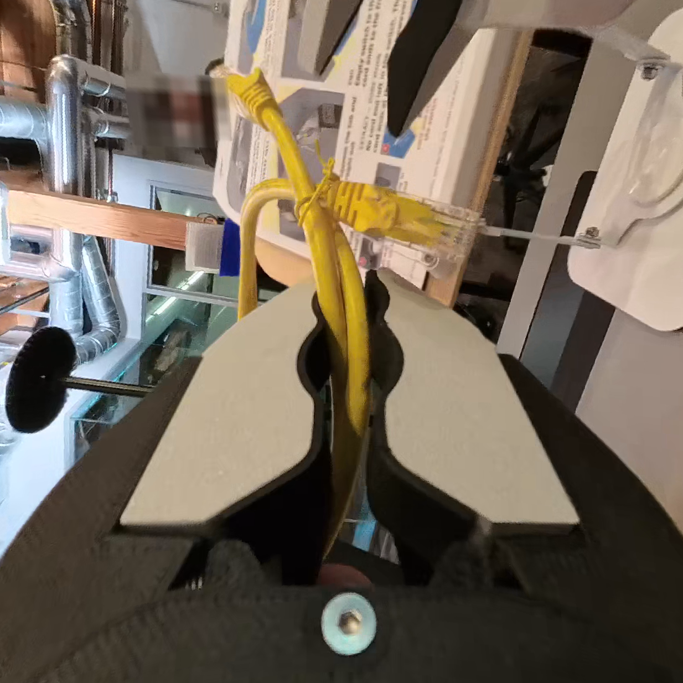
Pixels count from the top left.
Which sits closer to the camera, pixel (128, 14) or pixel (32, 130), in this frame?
pixel (32, 130)
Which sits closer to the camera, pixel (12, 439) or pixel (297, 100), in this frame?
pixel (297, 100)
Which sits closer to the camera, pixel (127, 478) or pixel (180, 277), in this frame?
pixel (127, 478)
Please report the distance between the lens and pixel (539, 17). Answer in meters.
about 0.12 meters
